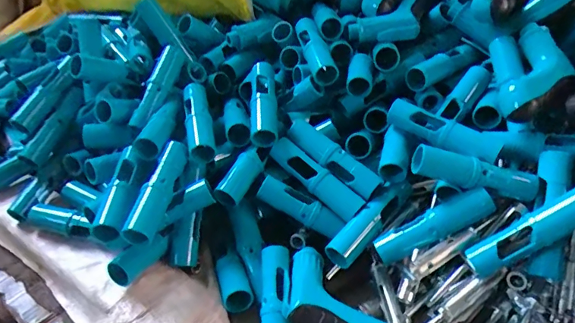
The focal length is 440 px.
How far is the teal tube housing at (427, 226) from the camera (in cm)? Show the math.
Edges: (376, 253), (491, 196)
Real size ≈ 12.8 cm
Apparent size = √((491 − 376)² + (253 − 196)²) = 128 px
Depth = focal length × real size / apparent size = 440 × 12.8 / 128 = 44.0 cm
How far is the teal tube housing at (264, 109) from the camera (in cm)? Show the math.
Edges: (262, 61), (265, 147)
Real size ≈ 10.3 cm
Apparent size = √((265 − 262)² + (147 − 61)²) = 86 px
Depth = focal length × real size / apparent size = 440 × 10.3 / 86 = 52.7 cm
